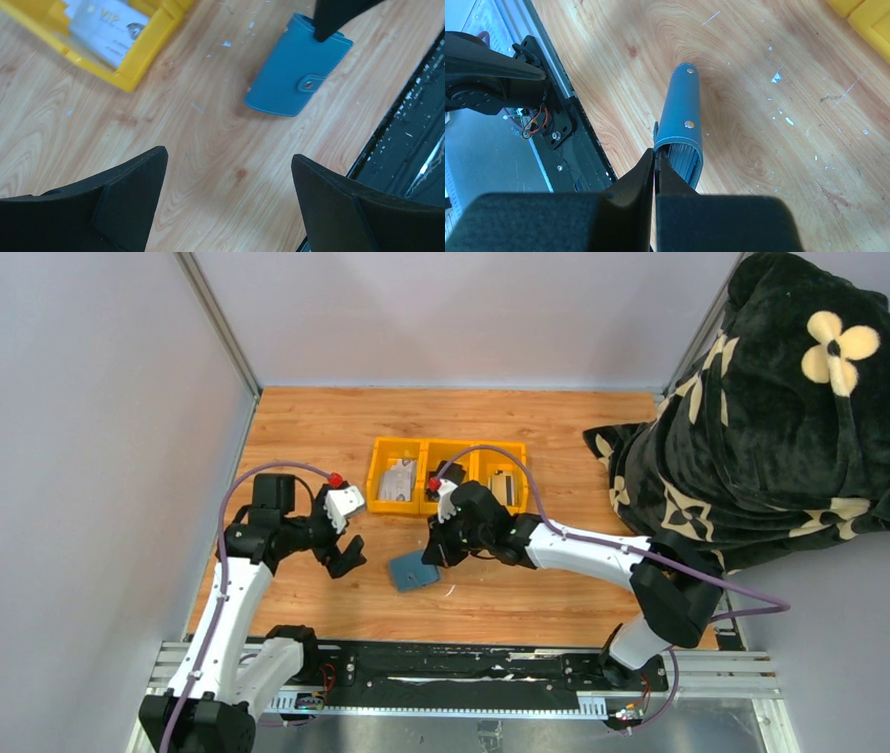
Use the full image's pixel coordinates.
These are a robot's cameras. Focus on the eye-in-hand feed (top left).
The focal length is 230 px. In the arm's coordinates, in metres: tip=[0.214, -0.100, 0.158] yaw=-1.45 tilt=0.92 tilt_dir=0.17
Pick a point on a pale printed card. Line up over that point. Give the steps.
Pale printed card: at (100, 27)
Spot straight below the gripper: (233, 148)
Error right in the picture: about -0.178 m
Error up in the picture: about 0.156 m
Picture right, in the arm's axes = (cos(yaw), sin(yaw)) = (cos(-1.45), sin(-1.45)) = (0.121, -0.993)
Picture up, in the arm's axes = (-sin(yaw), cos(yaw)) = (0.993, 0.121)
Move = error right * picture right + error up * picture up = -0.178 * (0.121, -0.993) + 0.156 * (0.993, 0.121) = (0.133, 0.196) m
New position = tip + move = (0.214, -0.100) + (0.133, 0.196) = (0.347, 0.096) m
Length of the move = sqrt(0.133^2 + 0.196^2) = 0.237 m
Lined up before moving (within 0.02 m)? 0.237 >= 0.02, so no
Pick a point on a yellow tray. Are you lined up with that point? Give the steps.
Yellow tray: at (133, 78)
Spot straight below the gripper: (233, 148)
Error right in the picture: about -0.120 m
Error up in the picture: about 0.081 m
Picture right, in the arm's axes = (cos(yaw), sin(yaw)) = (cos(-1.45), sin(-1.45)) = (0.121, -0.993)
Picture up, in the arm's axes = (-sin(yaw), cos(yaw)) = (0.993, 0.121)
Move = error right * picture right + error up * picture up = -0.120 * (0.121, -0.993) + 0.081 * (0.993, 0.121) = (0.066, 0.129) m
New position = tip + move = (0.214, -0.100) + (0.066, 0.129) = (0.280, 0.029) m
Length of the move = sqrt(0.066^2 + 0.129^2) = 0.145 m
Lined up (within 0.02 m)? 0.145 >= 0.02, so no
